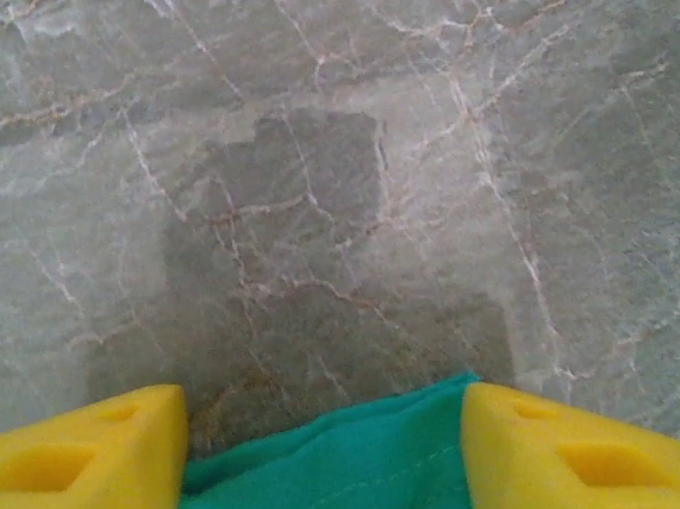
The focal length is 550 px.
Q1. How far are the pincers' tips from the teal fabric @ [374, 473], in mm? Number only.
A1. 14

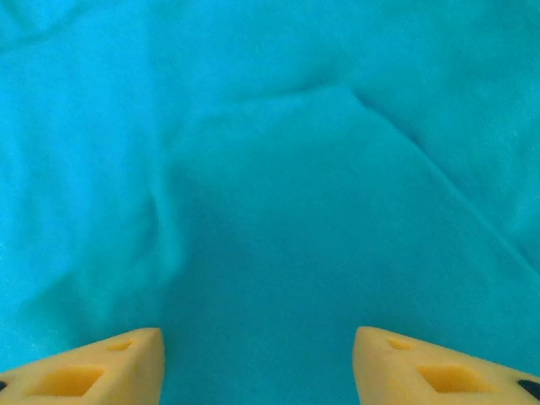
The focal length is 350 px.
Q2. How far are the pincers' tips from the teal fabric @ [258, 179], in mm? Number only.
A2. 48

